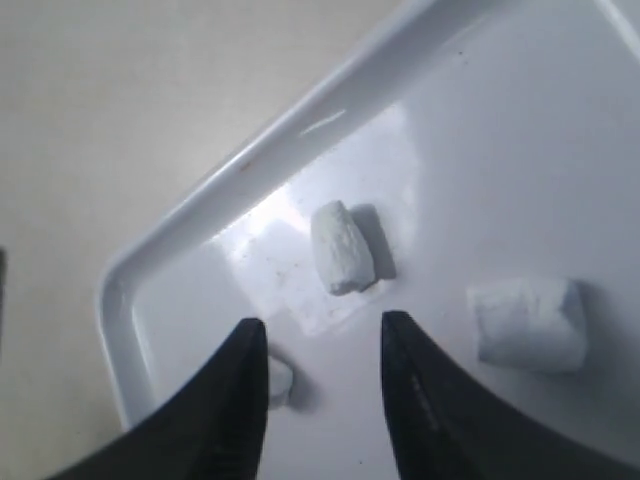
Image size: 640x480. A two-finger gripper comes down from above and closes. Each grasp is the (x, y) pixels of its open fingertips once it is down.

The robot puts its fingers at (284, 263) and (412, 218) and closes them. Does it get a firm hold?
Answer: Yes

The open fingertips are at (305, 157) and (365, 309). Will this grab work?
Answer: No

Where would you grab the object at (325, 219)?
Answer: [[303, 278], [386, 211]]

